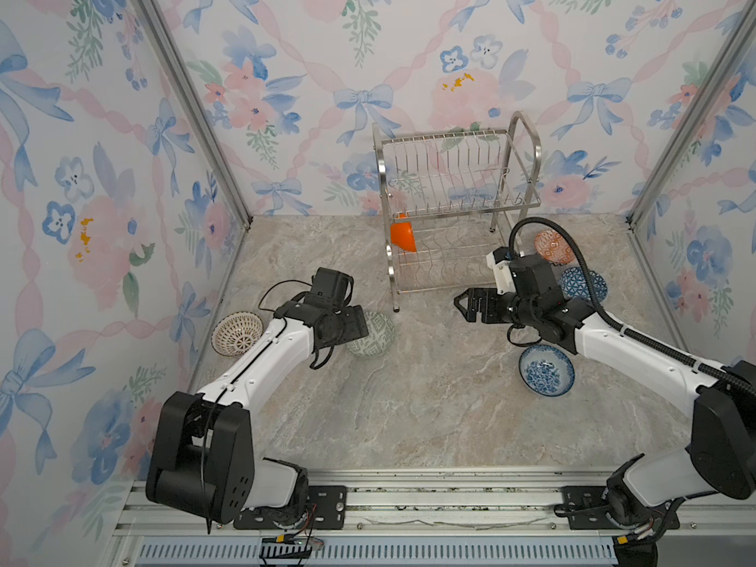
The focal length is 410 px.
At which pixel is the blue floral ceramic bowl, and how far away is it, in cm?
(545, 370), 91.5 cm
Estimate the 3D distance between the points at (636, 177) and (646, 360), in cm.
79.3
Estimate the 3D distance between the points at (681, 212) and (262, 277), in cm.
111.1
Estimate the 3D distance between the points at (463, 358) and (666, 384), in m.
0.498
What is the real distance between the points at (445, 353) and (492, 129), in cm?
56.1
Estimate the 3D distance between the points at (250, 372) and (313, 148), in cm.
71.9
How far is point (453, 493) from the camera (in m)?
0.786
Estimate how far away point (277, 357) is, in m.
0.534
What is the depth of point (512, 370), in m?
0.928
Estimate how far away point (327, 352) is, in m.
0.958
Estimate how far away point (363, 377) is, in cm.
91.9
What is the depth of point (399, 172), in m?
1.144
